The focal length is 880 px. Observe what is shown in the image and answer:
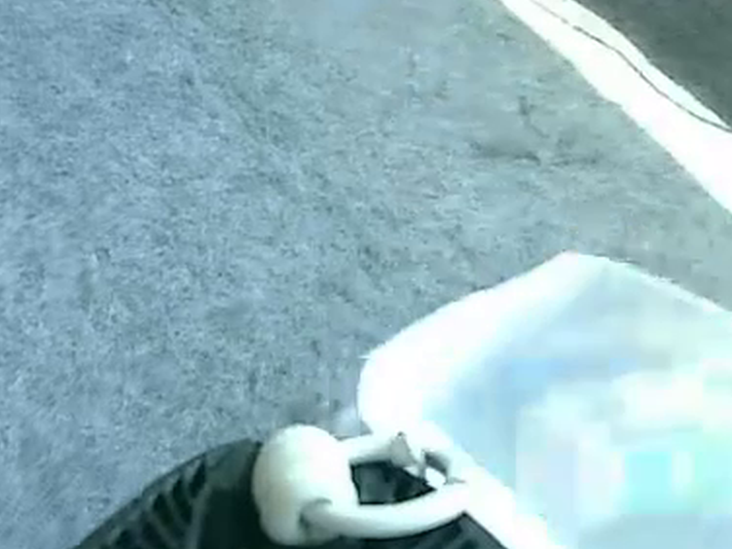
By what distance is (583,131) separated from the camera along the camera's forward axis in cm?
40.2

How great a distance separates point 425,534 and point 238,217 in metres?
0.238

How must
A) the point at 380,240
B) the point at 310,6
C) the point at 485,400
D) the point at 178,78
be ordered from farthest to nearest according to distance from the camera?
the point at 310,6 > the point at 178,78 > the point at 380,240 > the point at 485,400

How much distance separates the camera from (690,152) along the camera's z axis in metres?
0.405

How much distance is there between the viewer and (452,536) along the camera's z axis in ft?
0.338

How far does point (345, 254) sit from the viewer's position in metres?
0.326

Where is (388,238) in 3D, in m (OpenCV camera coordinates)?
(0.009, -0.014, 0.336)

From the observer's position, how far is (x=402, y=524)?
104mm

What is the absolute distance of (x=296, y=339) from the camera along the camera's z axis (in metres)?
0.295

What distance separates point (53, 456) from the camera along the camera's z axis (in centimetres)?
25.2

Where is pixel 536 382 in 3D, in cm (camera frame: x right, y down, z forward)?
(5.6, 3.6, 28.9)

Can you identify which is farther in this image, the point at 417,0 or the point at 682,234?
the point at 417,0

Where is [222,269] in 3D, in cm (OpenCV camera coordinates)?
(-5.1, -0.2, 31.0)

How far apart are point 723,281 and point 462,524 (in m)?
0.279

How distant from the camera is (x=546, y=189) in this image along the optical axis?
14.61 inches

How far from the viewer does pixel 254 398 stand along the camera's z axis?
0.906 feet

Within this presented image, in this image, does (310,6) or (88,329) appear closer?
(88,329)

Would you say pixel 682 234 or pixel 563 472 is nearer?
pixel 563 472

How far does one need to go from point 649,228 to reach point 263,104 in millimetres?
170

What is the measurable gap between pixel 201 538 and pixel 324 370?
182 mm

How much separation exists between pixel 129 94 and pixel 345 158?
0.094 m

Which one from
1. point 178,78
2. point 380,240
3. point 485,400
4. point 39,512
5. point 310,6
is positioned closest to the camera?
point 39,512

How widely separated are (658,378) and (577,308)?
3.8 centimetres
